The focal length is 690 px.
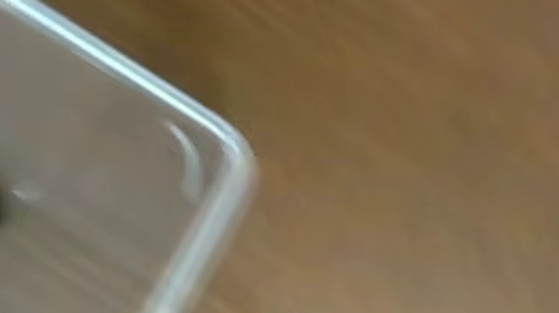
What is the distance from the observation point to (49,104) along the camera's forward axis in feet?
1.160

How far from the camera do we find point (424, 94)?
351 millimetres

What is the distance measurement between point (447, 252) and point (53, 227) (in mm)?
201

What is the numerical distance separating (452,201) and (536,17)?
0.096m

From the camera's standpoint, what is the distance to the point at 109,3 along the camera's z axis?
1.148 ft

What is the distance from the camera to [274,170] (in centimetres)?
35.3

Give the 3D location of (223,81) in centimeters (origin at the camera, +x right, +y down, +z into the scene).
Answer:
(-3.0, -3.8, 35.1)

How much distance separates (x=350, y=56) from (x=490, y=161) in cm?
8.4

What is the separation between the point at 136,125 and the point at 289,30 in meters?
0.092

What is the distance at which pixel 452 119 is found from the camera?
13.84 inches

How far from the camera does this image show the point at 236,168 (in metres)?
0.353

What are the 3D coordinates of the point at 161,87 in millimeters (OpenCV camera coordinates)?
(-61, -36, 352)

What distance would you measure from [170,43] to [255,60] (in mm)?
44

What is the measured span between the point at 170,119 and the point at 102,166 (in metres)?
0.044

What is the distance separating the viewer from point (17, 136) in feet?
1.162

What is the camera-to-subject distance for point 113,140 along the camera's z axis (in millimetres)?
354

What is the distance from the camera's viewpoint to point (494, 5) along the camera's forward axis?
34.9 cm

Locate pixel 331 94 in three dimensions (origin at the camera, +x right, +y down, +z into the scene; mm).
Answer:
(24, -31, 351)
